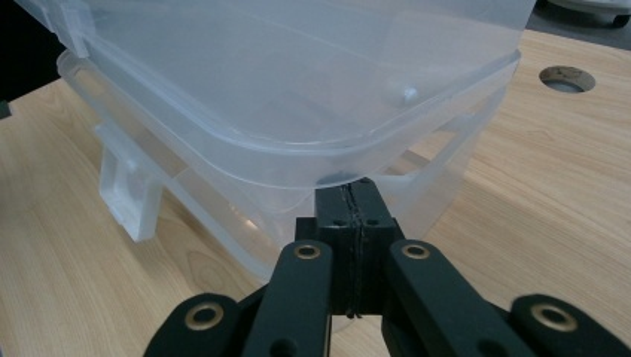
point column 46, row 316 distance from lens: 23.3 centimeters.
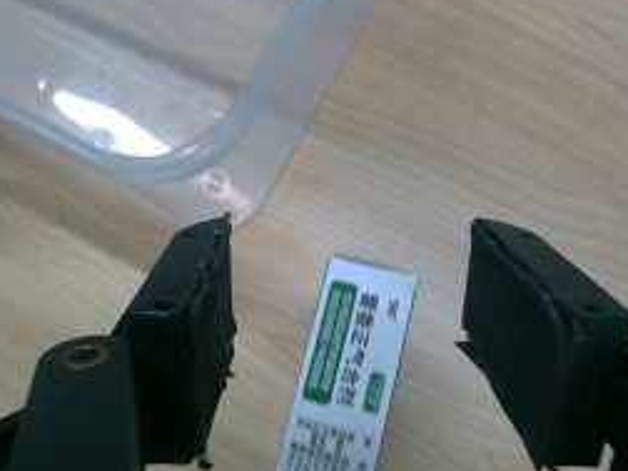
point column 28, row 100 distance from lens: 28.9 centimeters.
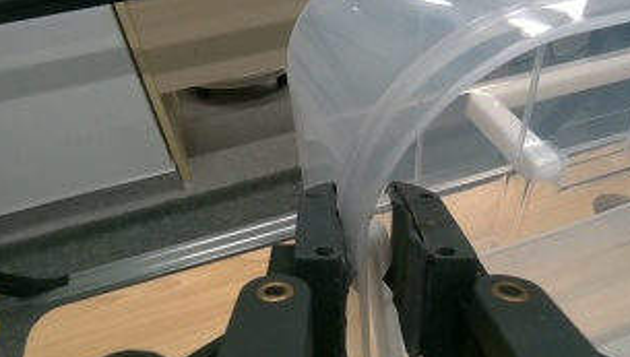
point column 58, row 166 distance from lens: 129.3 centimeters.
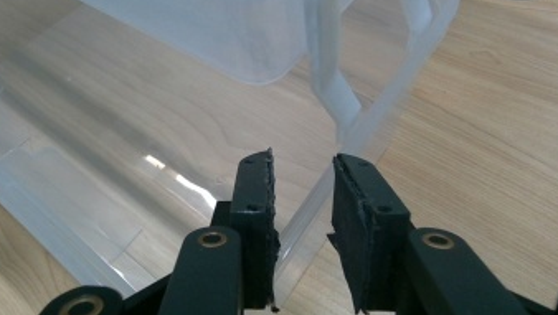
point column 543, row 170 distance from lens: 21.7 centimeters.
